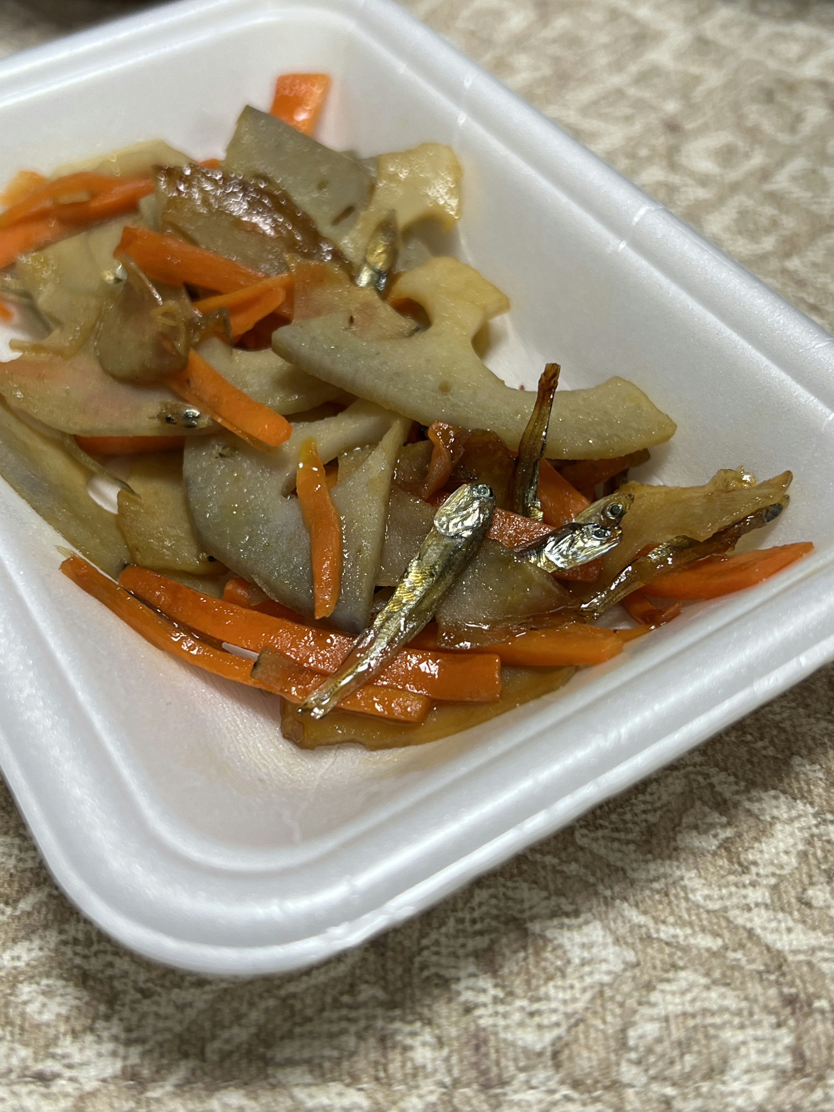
[request] Teleop here, how wide is the glazed vegetable at pixel (463,375) so I can set the jaws? Use centimetres. Just the number.
[reply] 1.8
[request] To grasp the dried small fish at pixel (413,594), what opening width is needed? Use centimetres. Just the number.
[reply] 0.5
[request] At what distance from the camera does the julienned carrot at pixel (316,643) appear? Use centimetres. Just the number.
[reply] 15.9
[request] How long is the glazed vegetable at pixel (463,375) physically? Use centimetres. Just the number.
[reply] 5.2
[request] What is the longest dimension of the julienned carrot at pixel (316,643)? Use centimetres. Just the number.
[reply] 4.8
[request] how long is the dried small fish at pixel (413,594)
Use centimetres. Just the number.
[reply] 3.4
